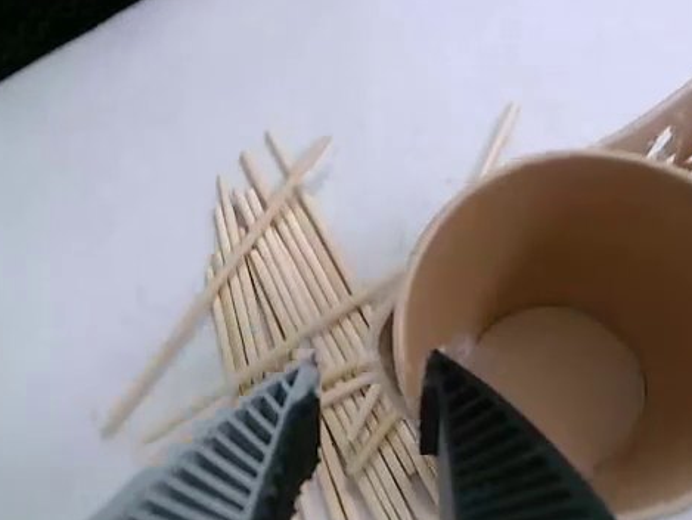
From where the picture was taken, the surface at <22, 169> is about 14.1 in away.
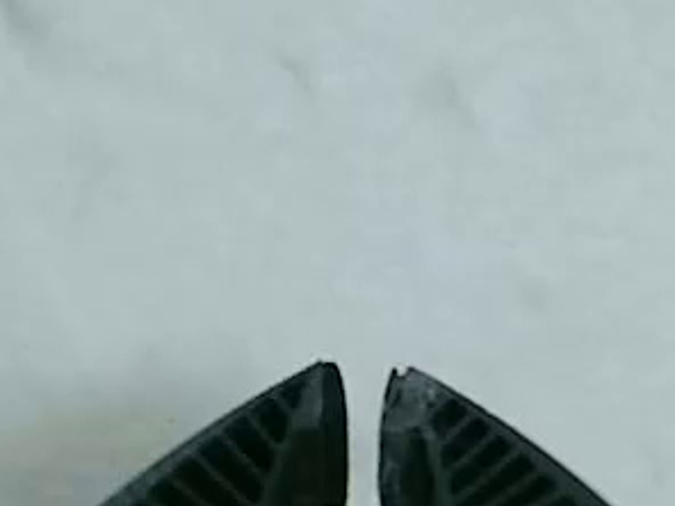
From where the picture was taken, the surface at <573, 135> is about 6.5 in away.
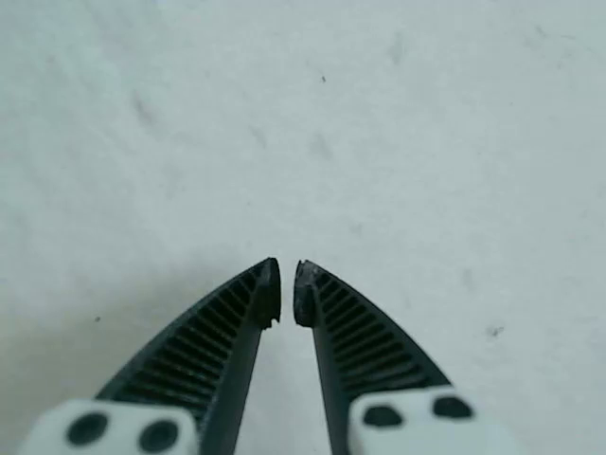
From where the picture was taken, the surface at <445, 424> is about 2.8 in away.
